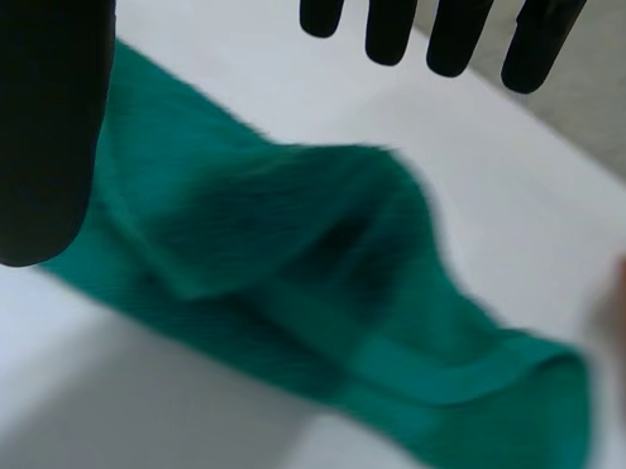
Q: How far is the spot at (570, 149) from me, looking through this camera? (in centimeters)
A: 60.6 centimeters
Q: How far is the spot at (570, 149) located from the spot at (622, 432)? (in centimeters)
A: 41.3 centimeters
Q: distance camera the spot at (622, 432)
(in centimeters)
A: 28.3 centimeters
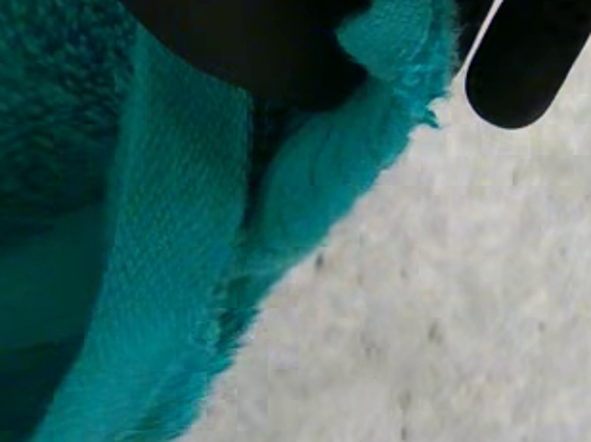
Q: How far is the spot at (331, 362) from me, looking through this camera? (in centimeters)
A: 57.6 centimeters
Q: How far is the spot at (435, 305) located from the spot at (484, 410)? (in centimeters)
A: 9.3 centimeters
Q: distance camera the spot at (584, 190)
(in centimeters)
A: 64.5 centimeters
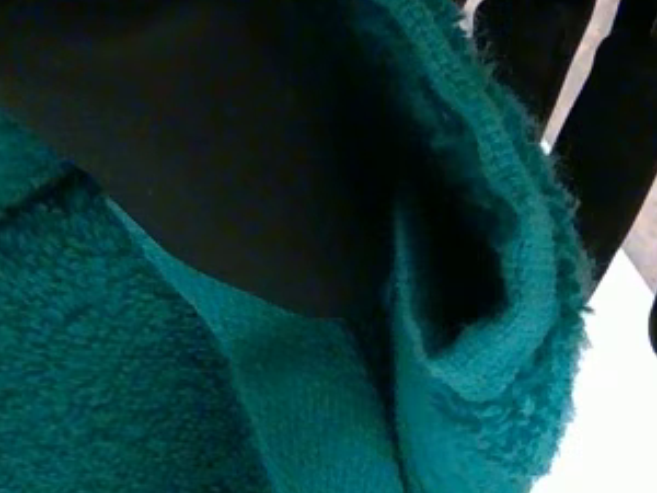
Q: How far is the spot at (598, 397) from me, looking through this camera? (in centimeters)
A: 52.0 centimeters
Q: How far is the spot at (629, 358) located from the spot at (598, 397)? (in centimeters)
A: 7.9 centimeters
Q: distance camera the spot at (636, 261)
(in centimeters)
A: 69.3 centimeters
